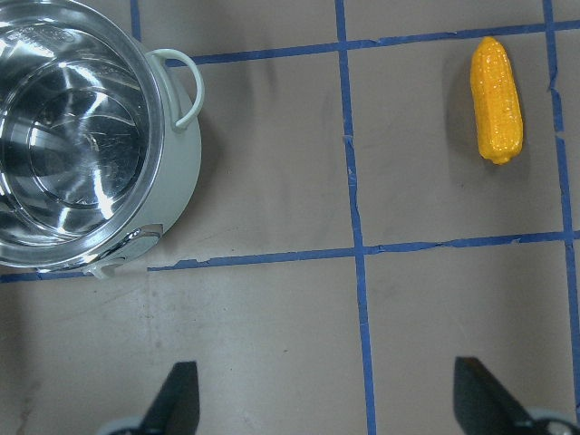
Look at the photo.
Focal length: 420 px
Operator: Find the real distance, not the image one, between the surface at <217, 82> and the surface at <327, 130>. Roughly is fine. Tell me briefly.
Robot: Around 143 mm.
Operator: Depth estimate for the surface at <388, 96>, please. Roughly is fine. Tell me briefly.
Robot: That's 484 mm.
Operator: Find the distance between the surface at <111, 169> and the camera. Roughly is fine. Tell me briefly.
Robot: 458 mm, roughly.
